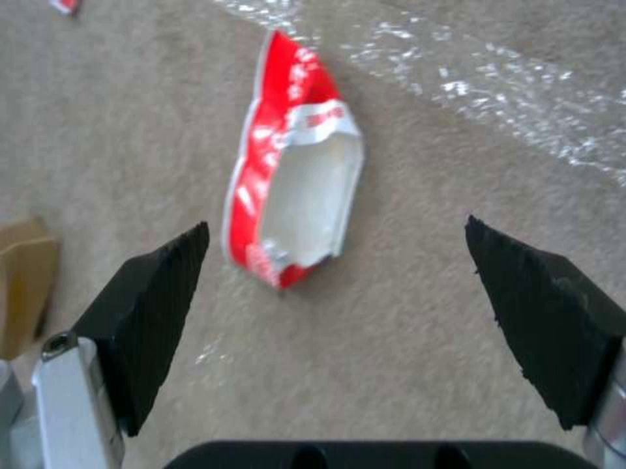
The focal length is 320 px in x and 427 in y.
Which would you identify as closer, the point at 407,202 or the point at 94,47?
the point at 407,202

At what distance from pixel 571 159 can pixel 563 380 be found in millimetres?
160

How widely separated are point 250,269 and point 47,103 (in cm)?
35.1

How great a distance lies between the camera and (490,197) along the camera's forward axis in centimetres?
21.0

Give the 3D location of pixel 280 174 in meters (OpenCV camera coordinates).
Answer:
(-0.024, -0.033, 0.235)

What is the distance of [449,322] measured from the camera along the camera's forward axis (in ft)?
0.729

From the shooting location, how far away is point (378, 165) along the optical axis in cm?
23.8

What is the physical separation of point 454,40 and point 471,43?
11 millimetres

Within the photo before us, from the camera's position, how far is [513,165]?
204 millimetres

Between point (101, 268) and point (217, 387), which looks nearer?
point (217, 387)

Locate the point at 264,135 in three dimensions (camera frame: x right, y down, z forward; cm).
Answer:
(-3.8, -5.8, 24.9)

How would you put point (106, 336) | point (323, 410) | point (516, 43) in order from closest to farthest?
point (106, 336) → point (516, 43) → point (323, 410)

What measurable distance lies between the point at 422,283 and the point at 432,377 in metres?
0.051

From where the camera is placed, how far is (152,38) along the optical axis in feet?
1.073

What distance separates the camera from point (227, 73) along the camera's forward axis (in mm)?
291

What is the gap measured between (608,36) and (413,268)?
0.494 ft

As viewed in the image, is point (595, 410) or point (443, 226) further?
point (443, 226)

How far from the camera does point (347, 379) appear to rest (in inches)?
10.01

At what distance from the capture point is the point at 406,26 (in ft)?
0.747

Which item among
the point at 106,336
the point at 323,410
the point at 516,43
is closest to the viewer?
the point at 106,336

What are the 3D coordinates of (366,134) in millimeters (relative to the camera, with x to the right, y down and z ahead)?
(40, -57, 241)

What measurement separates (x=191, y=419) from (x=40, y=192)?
31.7 cm

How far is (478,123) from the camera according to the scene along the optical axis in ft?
0.693
